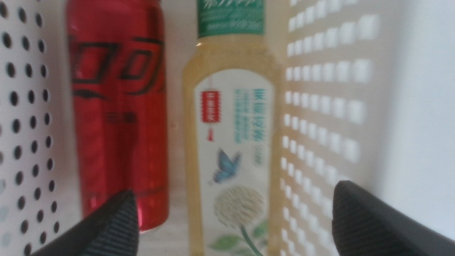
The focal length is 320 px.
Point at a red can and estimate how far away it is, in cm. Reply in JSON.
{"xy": [117, 107], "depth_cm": 17.6}
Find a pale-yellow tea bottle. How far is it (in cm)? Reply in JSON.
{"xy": [231, 143], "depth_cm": 19.2}
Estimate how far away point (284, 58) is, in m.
0.251
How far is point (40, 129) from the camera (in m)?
0.216
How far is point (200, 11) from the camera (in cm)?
20.3
